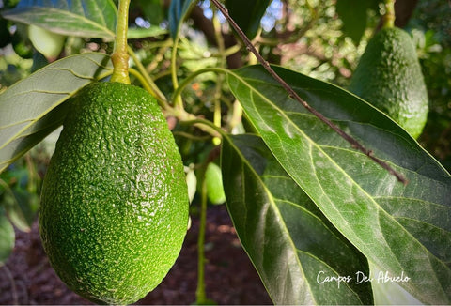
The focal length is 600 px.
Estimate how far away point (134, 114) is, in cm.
40.9
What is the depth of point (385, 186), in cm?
39.9
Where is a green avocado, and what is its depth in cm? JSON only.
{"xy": [393, 79], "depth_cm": 51.1}
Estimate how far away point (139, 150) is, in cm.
40.2
